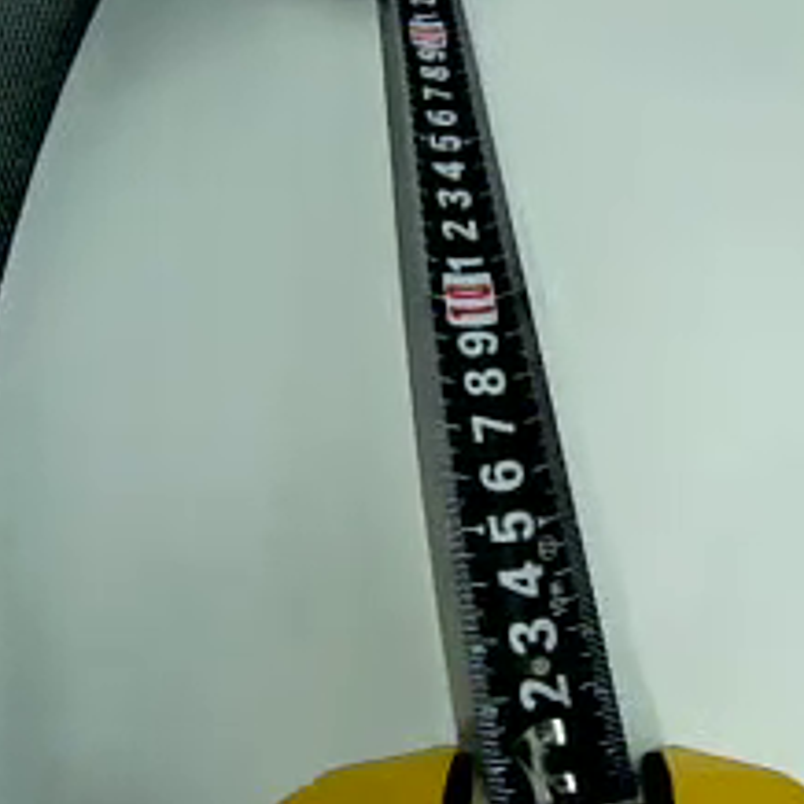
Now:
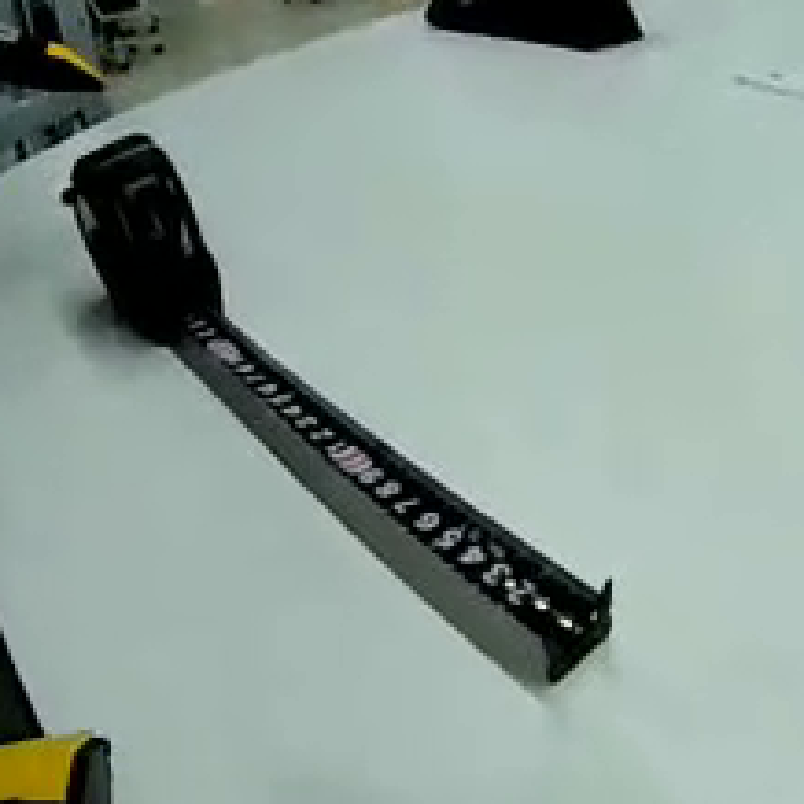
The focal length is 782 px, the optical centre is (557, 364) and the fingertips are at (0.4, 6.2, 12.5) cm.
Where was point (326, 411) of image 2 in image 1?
[489, 195]
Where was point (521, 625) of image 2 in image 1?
[496, 698]
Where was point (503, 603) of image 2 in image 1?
[496, 643]
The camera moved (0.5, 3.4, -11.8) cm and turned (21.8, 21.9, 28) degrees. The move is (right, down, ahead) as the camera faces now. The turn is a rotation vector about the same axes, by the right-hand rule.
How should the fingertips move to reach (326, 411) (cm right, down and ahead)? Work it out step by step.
Same point in image 1: (489, 195)
Lens distortion: small
Corrected for the turn = (489, 195) rotated by (-21.8, -21.9, -28) degrees = (163, 625)
Disparity in y = 625 - 411 = 214 px
Pixels from centre = 625 - 364 = 261 px
Depth = (focal length · move down - pixels from centre · move ahead) / disparity = (782 · 3.4 - 261 · (-11.8)) / 214 = (2658.8 - (-3079.8)) / 214 = 5738.6 / 214 = 26.8 cm
Right of the camera ≈ -8.2 cm
Down from the camera ≈ 1.7 cm
From the fingertips = (right, down, depth) - fingertips = (-8.2, 1.7, 26.8) - (0.4, 6.2, 12.5) = (-8.6, -4.5, 14.3) cm
Between the fingers? no
